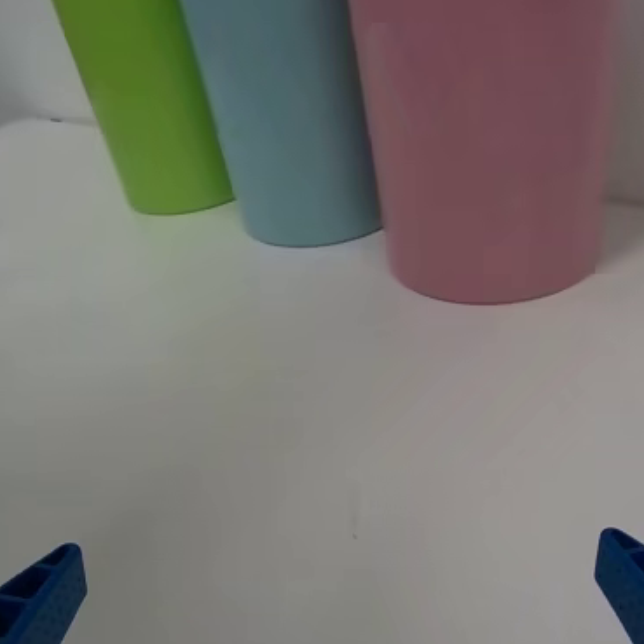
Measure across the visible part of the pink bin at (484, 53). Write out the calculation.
True size ≈ 14.1 cm
Opposite edges: (367, 113), (612, 74)
Apparent size = √((612 - 367)² + (113 - 74)²) = 248 px
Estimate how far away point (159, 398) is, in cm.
41.6
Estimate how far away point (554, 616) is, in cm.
26.3
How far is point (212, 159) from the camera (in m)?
0.620
